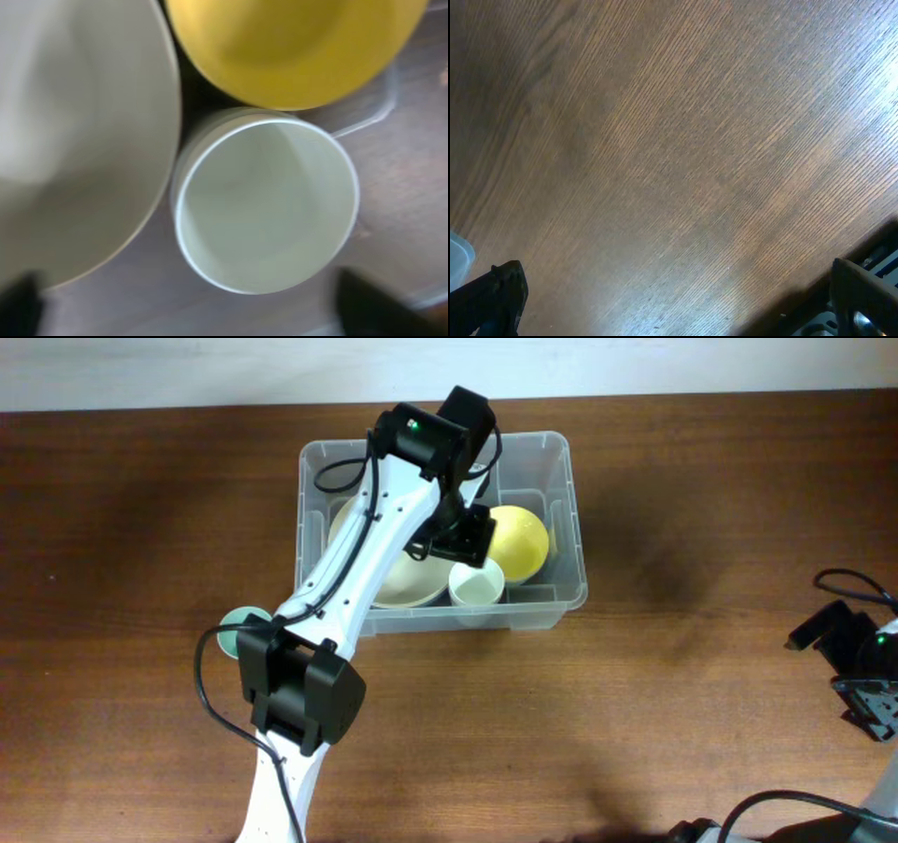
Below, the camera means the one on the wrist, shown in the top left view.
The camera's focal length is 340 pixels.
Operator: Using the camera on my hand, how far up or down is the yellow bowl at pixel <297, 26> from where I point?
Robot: Move 2.3 in up.
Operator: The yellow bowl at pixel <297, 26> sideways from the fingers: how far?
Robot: Close to 2.3 in right.
